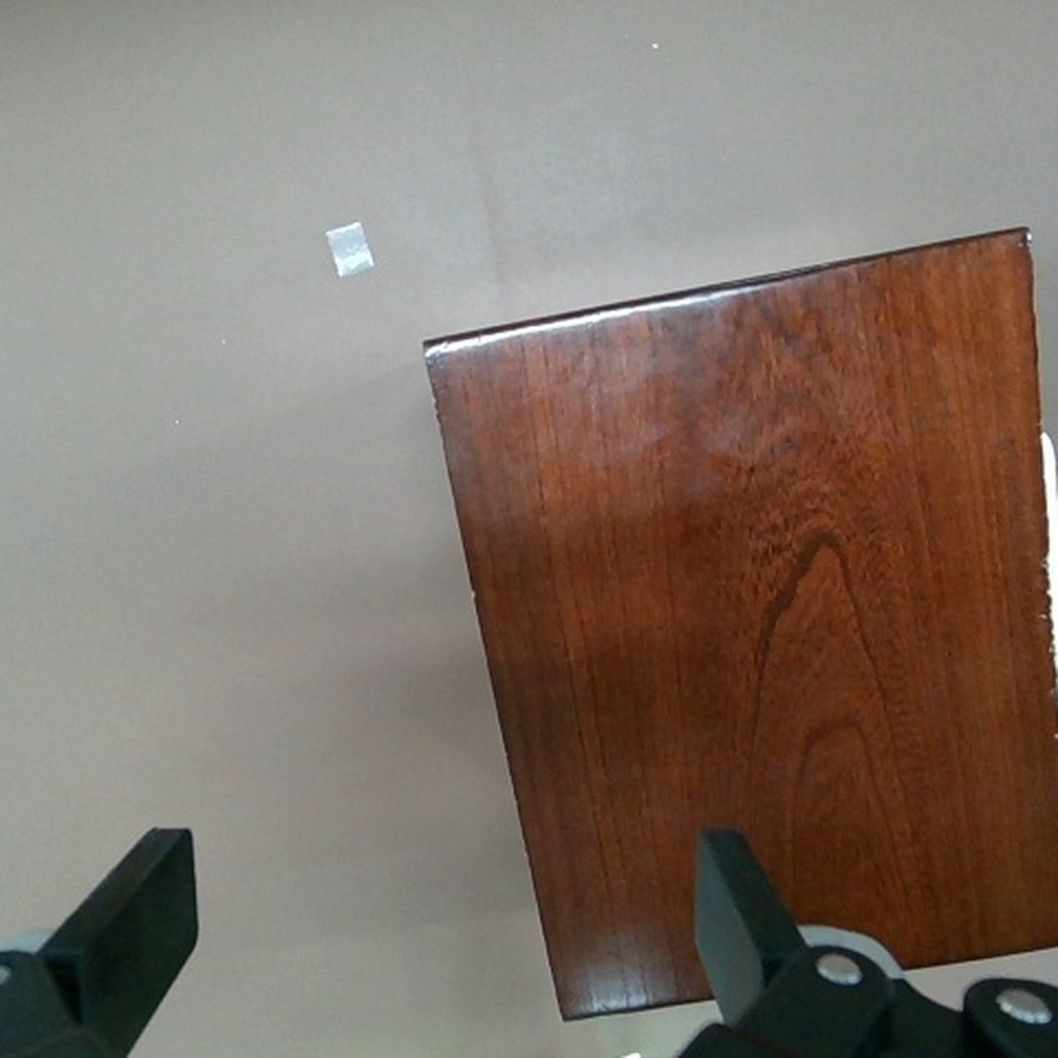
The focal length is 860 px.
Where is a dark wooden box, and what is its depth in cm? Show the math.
Location: (759, 640)
Opposite edges: (494, 690), (1049, 585)
Size in the image = √((1049 − 494)² + (690 − 585)²) = 565 px
Physical size ≈ 25.3 cm
Depth = focal length × physical size ÷ size in the image = 860 × 25.3 ÷ 565 = 38.5 cm
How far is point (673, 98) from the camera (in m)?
0.54
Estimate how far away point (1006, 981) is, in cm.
10.6
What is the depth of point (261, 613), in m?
0.61
